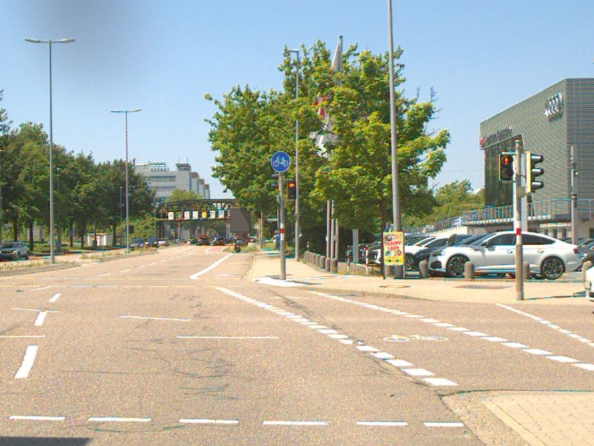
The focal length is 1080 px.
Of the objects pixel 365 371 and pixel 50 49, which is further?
pixel 50 49

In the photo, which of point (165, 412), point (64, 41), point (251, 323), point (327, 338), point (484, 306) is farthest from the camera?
point (64, 41)

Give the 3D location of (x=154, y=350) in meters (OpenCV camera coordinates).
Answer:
(-1.75, 1.49, 13.20)

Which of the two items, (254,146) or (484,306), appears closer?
(484,306)

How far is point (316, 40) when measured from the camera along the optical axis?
65.6 m

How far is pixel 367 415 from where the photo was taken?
29.0ft

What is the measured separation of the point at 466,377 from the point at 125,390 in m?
3.44

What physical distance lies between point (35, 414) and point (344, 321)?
8889mm

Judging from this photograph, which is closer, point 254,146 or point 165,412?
point 165,412

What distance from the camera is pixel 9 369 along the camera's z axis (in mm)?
11394

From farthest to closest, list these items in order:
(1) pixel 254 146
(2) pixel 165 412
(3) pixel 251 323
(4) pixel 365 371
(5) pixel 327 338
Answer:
1. (1) pixel 254 146
2. (3) pixel 251 323
3. (5) pixel 327 338
4. (4) pixel 365 371
5. (2) pixel 165 412

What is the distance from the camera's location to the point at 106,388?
10.1 meters

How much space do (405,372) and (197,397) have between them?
277 centimetres

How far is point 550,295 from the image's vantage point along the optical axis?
23.8 meters

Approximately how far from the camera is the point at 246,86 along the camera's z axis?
215 feet

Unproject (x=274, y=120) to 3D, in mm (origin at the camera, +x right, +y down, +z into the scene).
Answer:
(-1320, -5840, 64642)

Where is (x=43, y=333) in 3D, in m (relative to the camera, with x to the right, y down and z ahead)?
(-3.60, 1.50, 15.23)

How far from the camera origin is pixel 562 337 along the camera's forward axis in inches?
580

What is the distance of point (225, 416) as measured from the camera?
28.5 feet

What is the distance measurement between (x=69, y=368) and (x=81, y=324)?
5.42 metres

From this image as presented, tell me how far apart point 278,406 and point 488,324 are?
8002 millimetres

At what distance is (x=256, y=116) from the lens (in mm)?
66282

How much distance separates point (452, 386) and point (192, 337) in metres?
5.35
